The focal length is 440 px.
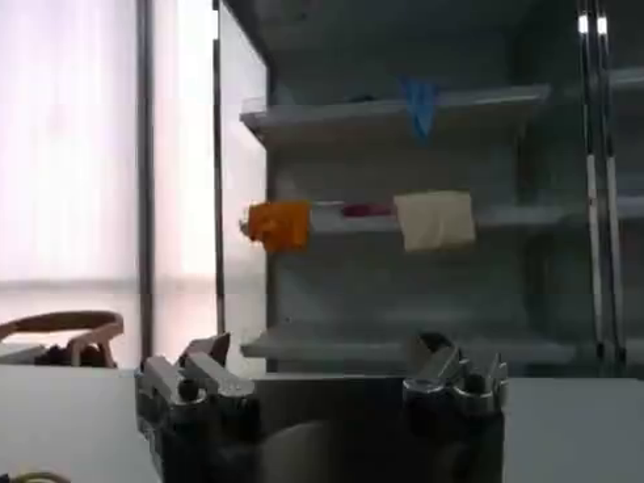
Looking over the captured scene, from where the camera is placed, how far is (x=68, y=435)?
1.520 feet

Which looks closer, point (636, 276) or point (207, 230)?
point (636, 276)

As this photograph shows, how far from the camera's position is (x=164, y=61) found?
205.3 cm

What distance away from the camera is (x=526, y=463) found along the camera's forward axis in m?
0.387

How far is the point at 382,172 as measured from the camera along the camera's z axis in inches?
64.25

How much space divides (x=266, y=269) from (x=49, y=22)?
5.920ft

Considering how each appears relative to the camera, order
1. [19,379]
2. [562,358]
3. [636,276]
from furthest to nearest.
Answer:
[636,276] → [562,358] → [19,379]

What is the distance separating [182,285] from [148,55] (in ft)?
3.656

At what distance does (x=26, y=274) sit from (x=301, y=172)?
1575 mm

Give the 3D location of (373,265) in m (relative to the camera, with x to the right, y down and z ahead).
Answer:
(0.184, 0.088, 1.587)

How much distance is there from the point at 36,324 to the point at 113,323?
435 millimetres

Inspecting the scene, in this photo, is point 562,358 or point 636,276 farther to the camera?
point 636,276

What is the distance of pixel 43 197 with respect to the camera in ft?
7.099

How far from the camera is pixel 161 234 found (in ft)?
6.619

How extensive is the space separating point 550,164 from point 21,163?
7.916 feet

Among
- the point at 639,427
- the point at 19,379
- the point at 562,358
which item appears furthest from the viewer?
the point at 562,358

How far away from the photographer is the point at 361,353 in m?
1.205

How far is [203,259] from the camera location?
6.454 ft

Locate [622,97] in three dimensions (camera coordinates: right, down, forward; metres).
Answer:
(0.720, -0.344, 1.066)

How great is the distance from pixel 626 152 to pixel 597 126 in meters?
0.552

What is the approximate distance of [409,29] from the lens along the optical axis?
1.540 metres

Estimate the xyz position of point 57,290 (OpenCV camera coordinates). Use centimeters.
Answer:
(-133.6, 24.7, 212.6)

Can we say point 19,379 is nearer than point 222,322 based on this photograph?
Yes
